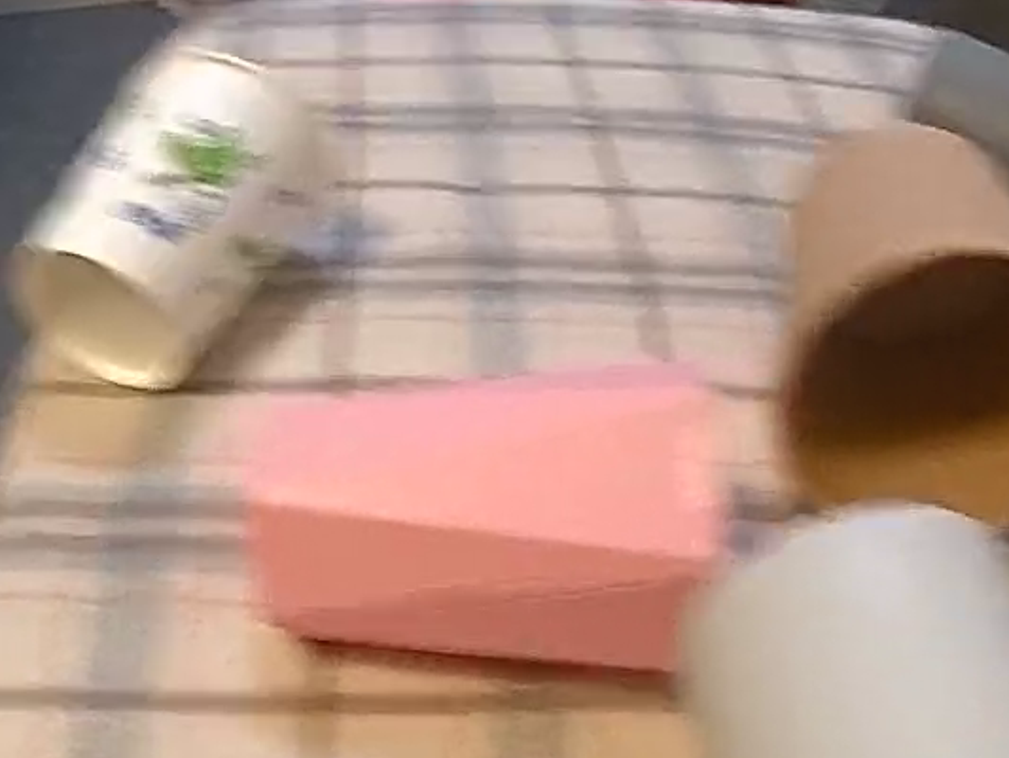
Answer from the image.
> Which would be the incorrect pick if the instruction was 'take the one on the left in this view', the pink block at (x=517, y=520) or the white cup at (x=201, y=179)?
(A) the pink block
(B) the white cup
A
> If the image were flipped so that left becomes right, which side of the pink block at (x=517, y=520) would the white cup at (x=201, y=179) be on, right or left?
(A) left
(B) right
B
